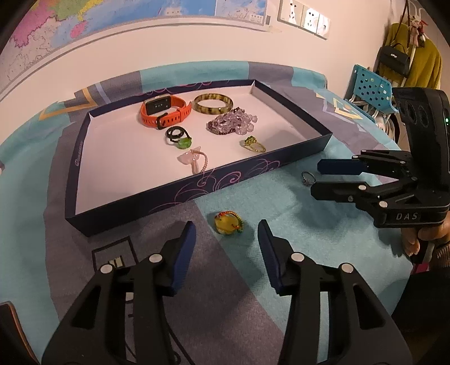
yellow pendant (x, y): 227,223
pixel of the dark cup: Not in this picture.
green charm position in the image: 183,143
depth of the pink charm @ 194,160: 17 cm.
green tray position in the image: No green tray in view.
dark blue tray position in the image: 241,171
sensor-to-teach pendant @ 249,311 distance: Teach pendant not visible.
